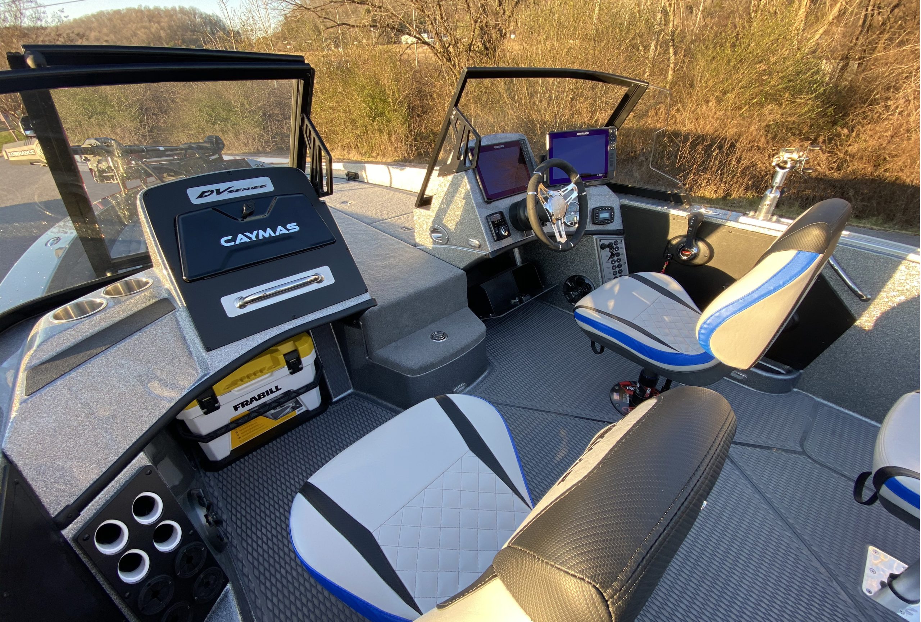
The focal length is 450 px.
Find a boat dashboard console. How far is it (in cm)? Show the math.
Position in the image: (250, 250)
Endpoints: (141, 215), (366, 286)
Apparent size = √((366 − 141)² + (286 − 215)²) = 236 px
Physical size ≈ 56.9 cm
Depth = focal length × physical size / apparent size = 450 × 56.9 / 236 = 108.5 cm
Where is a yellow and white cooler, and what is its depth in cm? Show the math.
Position in the image: (256, 401)
Endpoints: (199, 441), (317, 360)
Apparent size = √((317 − 199)² + (441 − 360)²) = 143 px
Physical size ≈ 36.8 cm
Depth = focal length × physical size / apparent size = 450 × 36.8 / 143 = 115.8 cm
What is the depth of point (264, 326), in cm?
104.0
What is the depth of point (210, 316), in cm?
100.0
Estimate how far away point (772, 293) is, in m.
0.863
